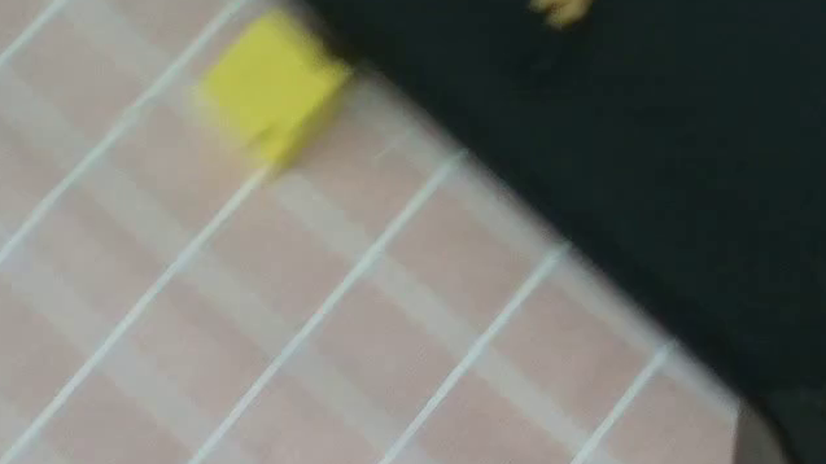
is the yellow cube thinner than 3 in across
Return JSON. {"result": true}
